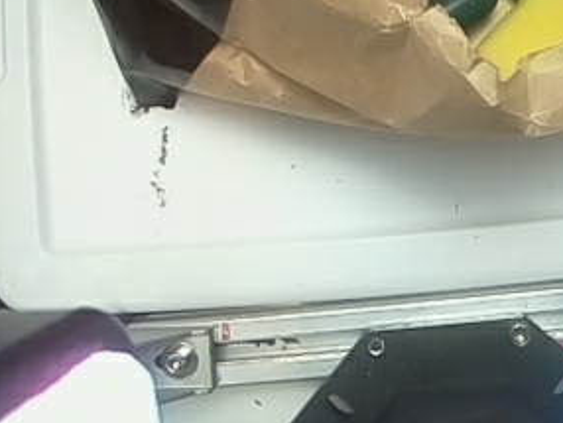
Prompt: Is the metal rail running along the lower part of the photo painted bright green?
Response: No, the metal rail is silver in colour rather than bright green.

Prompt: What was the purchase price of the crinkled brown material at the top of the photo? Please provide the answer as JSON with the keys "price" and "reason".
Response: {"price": null, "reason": "The price cannot be determined from the photo."}

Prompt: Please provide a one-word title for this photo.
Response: Workspace

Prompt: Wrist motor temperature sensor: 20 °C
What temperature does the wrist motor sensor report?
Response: The wrist motor sensor reports a temperature of 20 °C.

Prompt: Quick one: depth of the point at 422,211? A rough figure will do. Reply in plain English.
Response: About 28 centimetres from the camera.

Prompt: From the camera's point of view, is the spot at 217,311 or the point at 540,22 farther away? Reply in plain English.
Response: The spot at 217,311 sits farther back.

